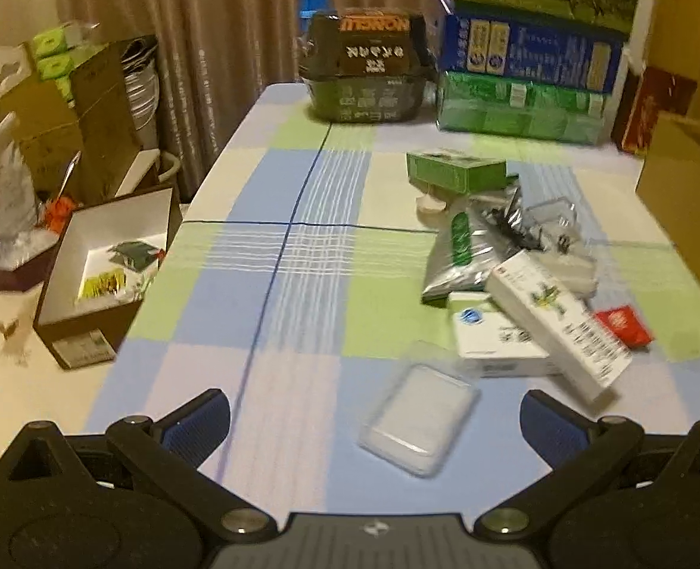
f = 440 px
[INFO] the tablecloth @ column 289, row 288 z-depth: 16.0 inches
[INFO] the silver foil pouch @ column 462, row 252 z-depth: 15.5 inches
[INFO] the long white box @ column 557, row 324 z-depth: 11.6 inches
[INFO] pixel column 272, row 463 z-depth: 11.0 inches
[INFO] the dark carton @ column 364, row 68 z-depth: 22.7 inches
